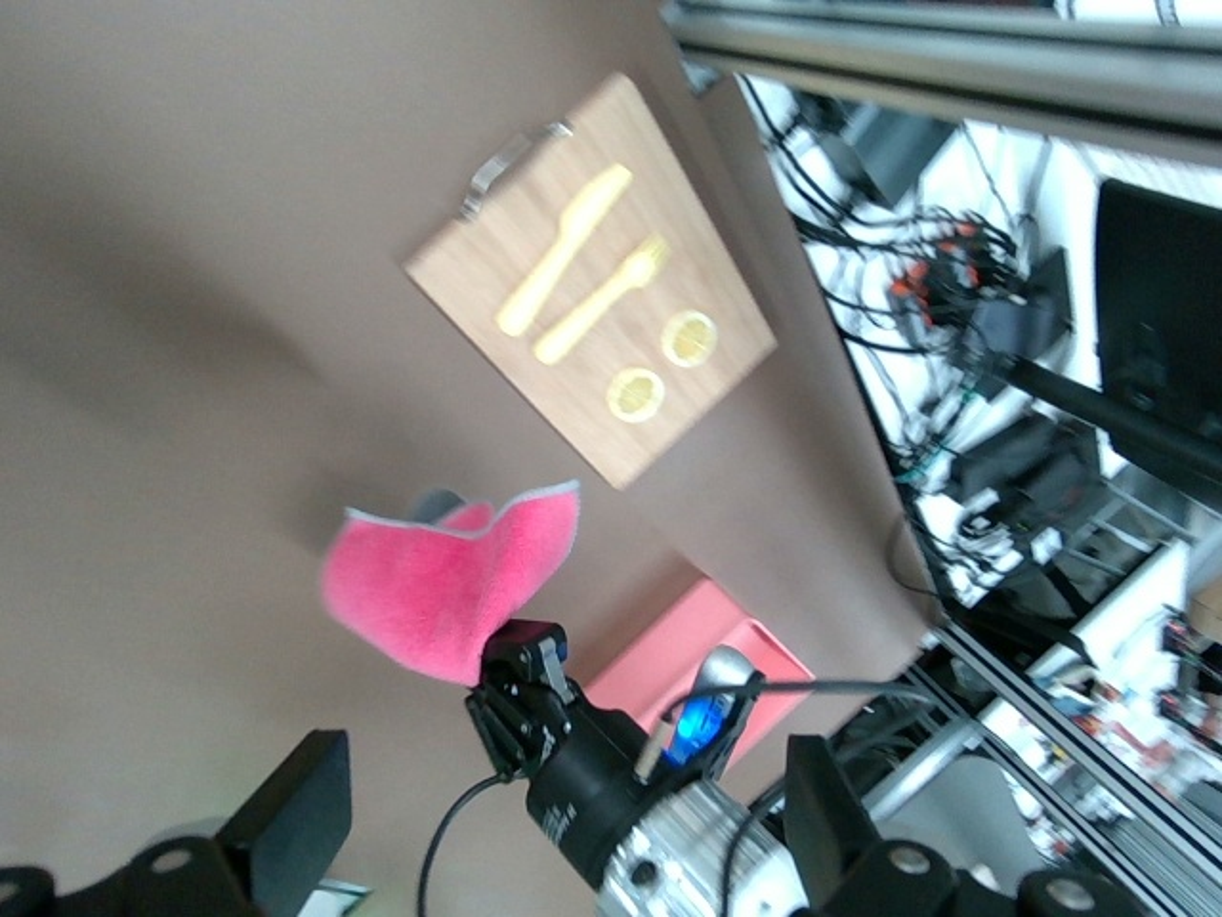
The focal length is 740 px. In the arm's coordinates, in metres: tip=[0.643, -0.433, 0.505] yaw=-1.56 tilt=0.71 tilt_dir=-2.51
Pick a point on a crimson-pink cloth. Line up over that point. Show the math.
Crimson-pink cloth: at (422, 591)
Where the gripper would land: (281, 179)
Error right in the picture ≈ 0.004 m
Error up in the picture ≈ -0.208 m
Picture right, in the arm's axes = (cos(yaw), sin(yaw)) = (cos(-1.56), sin(-1.56)) = (0.011, -1.000)
Picture up, in the arm's axes = (-sin(yaw), cos(yaw)) = (1.000, 0.011)
Move = error right × picture right + error up × picture up = 0.004 × (0.011, -1.000) + (-0.208) × (1.000, 0.011) = (-0.208, -0.006) m
New position = tip + move = (0.643, -0.433) + (-0.208, -0.006) = (0.435, -0.439) m
Length of the move = √((-0.208)² + (-0.006)²) = 0.208 m
Lined up before moving (within 0.02 m)? 0.208 ≥ 0.02, so no
